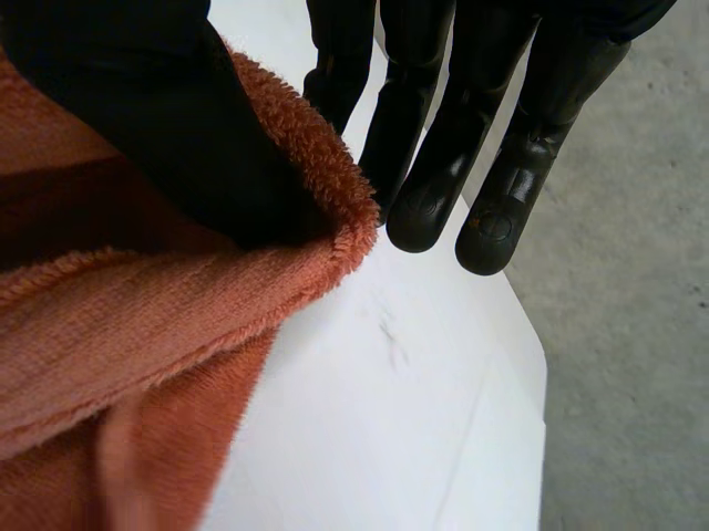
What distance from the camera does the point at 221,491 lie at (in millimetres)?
178

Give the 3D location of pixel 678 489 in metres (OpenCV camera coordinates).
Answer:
(0.495, 0.344, 0.654)

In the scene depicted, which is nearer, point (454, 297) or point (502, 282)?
point (454, 297)

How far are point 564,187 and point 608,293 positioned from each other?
164mm

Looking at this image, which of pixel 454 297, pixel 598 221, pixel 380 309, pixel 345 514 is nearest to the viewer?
pixel 345 514

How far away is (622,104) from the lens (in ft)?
1.762

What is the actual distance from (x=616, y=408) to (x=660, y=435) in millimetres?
68

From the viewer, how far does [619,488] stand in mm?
695

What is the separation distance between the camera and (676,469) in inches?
25.45

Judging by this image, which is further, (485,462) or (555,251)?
(555,251)

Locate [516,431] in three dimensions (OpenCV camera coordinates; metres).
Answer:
(0.169, 0.174, 0.442)

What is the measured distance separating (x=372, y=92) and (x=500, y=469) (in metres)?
0.424

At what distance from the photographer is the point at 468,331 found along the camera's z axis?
0.447 meters

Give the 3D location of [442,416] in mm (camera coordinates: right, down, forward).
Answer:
(71, 120, 337)

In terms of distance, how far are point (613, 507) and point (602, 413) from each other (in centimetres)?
17.9

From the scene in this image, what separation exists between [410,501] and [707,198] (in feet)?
1.735

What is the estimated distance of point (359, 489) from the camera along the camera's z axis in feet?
0.781

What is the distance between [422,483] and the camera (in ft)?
0.931

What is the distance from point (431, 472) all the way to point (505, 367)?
233 millimetres

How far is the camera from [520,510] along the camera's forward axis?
376 mm

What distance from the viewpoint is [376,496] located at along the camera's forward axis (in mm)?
246

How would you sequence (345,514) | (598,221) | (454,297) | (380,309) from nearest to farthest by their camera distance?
(345,514)
(380,309)
(454,297)
(598,221)
